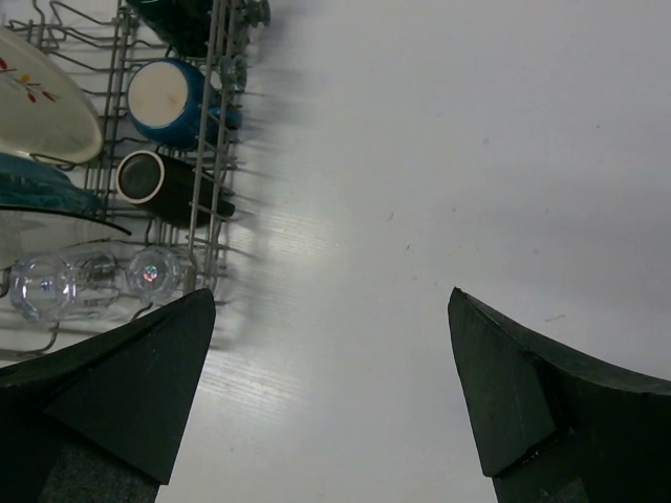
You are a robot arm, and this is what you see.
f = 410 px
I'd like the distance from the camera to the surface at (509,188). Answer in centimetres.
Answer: Roughly 40.1 centimetres.
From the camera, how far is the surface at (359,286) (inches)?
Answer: That's 16.2 inches.
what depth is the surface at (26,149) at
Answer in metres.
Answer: The surface at (26,149) sits about 0.445 metres away.
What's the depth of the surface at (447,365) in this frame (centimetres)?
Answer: Looks like 39.1 centimetres.
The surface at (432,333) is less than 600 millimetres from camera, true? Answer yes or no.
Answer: Yes
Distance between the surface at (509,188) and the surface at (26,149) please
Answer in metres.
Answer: About 0.512 metres apart.
